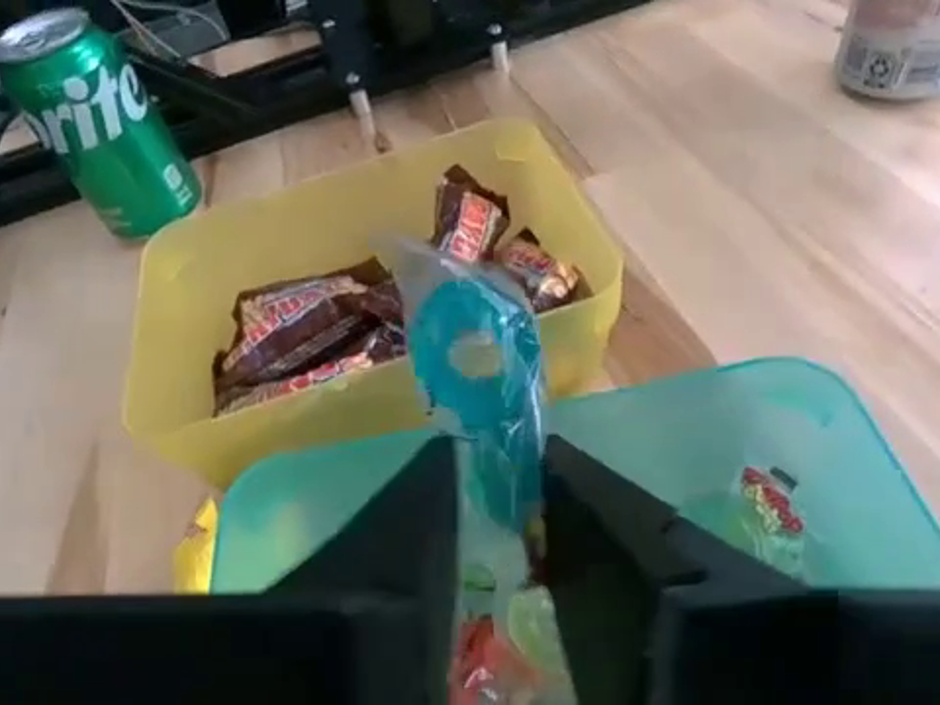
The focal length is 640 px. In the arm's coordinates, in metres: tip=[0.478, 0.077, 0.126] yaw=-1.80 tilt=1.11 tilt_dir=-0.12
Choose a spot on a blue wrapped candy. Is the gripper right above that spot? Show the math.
Blue wrapped candy: pixel (476, 363)
Going straight down, the gripper lands at: (504, 460)
Error right in the image ≈ -0.001 m
Error up in the image ≈ 0.007 m
Image right, in the arm's axes = (cos(yaw), sin(yaw)) = (cos(-1.80), sin(-1.80)) = (-0.227, -0.974)
Image up, in the arm's axes = (-sin(yaw), cos(yaw)) = (0.974, -0.227)
Move = error right * image right + error up * image up = -0.001 * (-0.227, -0.974) + 0.007 * (0.974, -0.227) = (0.007, -0.001) m
Target = tip + move = (0.478, 0.077) + (0.007, -0.001) = (0.485, 0.076) m
Length of the move = sqrt(0.007^2 + (-0.001)^2) = 0.007 m
Lined up (within 0.02 m)? 0.007 < 0.02, so yes
